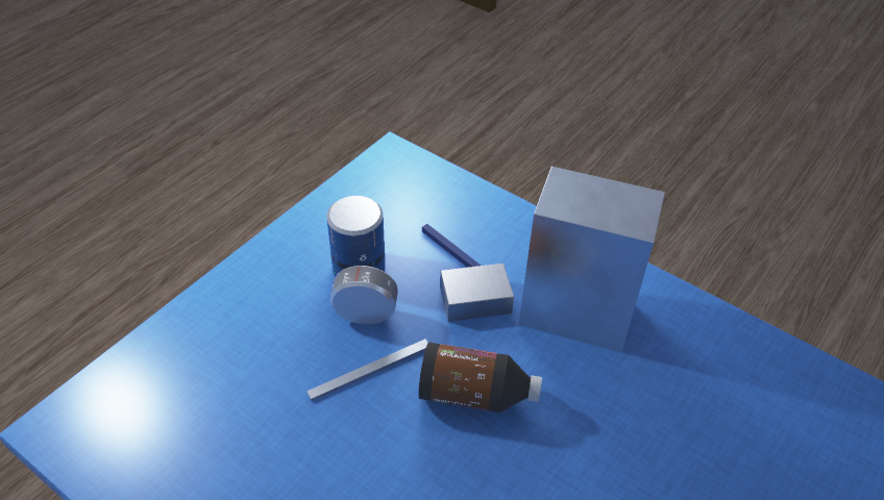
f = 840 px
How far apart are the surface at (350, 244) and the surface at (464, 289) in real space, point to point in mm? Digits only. 161
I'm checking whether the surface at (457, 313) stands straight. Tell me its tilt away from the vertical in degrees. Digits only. 0
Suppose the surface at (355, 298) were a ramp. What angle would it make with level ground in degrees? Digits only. 90
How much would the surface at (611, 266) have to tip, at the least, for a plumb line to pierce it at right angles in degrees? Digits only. 90
